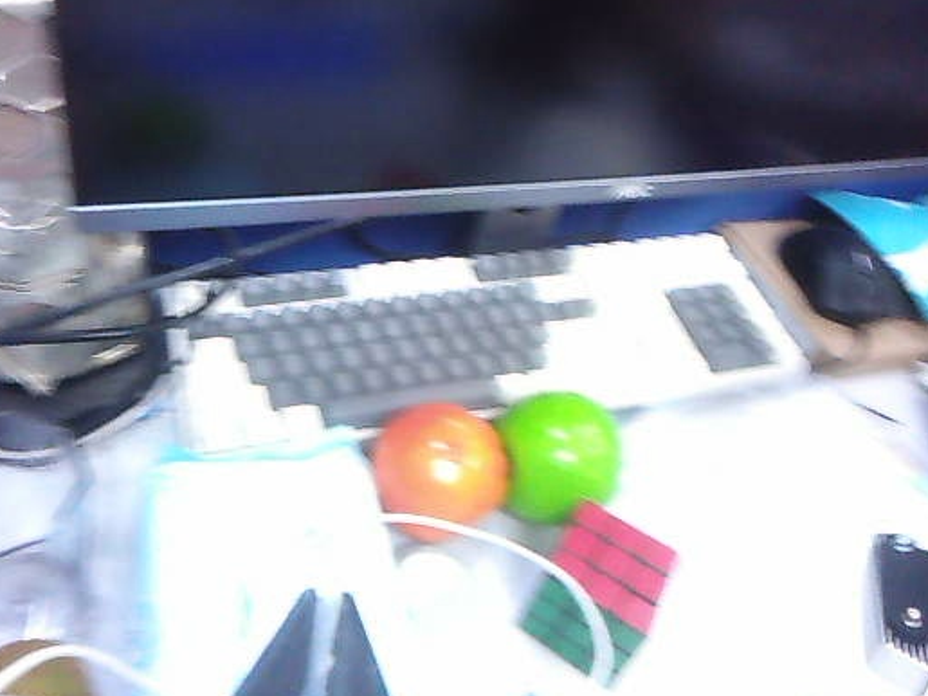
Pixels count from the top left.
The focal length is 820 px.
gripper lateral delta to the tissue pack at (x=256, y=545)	left by 68 millimeters
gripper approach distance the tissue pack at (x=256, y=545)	227 millimeters
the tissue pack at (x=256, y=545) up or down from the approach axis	down
